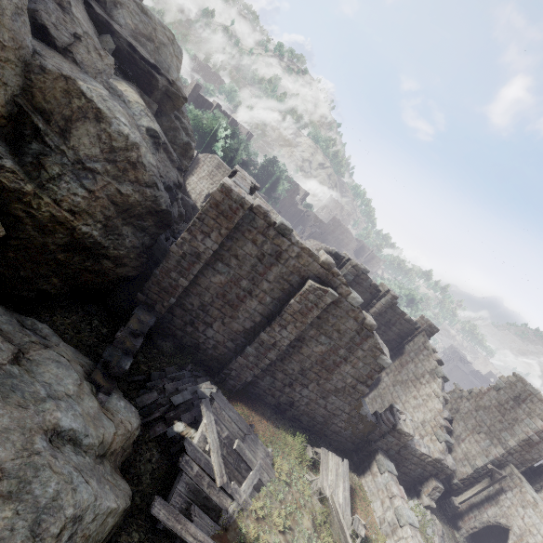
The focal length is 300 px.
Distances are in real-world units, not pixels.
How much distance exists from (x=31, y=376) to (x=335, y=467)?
495 inches

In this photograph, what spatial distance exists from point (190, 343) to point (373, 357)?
8567 mm

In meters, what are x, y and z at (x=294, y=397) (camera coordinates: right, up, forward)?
(1.14, -6.31, 14.87)

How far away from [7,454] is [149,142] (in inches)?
458

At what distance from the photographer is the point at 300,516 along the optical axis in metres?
11.0

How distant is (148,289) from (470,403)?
998 inches

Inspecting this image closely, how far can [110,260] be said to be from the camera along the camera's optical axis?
36.5ft

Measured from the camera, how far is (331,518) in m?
12.0

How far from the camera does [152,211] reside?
11248 mm

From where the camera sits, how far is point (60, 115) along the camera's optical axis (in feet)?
28.4

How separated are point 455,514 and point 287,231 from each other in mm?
23336

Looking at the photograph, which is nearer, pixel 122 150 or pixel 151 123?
pixel 122 150

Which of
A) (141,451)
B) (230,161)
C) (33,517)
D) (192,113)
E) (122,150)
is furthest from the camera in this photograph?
(230,161)

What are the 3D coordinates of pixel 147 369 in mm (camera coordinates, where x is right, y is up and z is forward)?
(-4828, -3811, 11522)

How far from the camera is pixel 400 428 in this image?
15.5 metres

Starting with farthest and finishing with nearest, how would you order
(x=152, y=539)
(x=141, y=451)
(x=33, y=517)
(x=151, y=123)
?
(x=151, y=123)
(x=141, y=451)
(x=152, y=539)
(x=33, y=517)

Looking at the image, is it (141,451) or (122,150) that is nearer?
(141,451)

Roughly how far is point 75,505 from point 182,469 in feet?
11.2

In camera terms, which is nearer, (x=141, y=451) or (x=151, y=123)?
(x=141, y=451)

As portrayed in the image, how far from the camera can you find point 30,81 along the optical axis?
26.6 feet

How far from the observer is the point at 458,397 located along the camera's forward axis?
2443 cm

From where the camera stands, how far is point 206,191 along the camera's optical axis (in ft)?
117

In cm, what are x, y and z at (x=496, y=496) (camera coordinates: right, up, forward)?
(1446, -1441, 1906)
